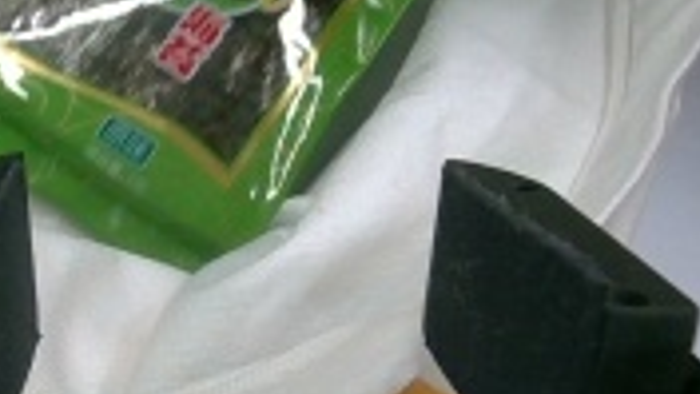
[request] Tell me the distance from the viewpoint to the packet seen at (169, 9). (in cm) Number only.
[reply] 20.8
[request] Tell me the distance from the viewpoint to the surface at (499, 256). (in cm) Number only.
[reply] 10.1
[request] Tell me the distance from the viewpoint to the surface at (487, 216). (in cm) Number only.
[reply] 10.3
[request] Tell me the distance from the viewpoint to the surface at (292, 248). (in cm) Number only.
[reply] 15.8
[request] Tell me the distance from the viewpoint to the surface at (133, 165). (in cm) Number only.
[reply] 18.8
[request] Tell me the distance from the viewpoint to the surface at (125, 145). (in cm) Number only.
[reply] 18.9
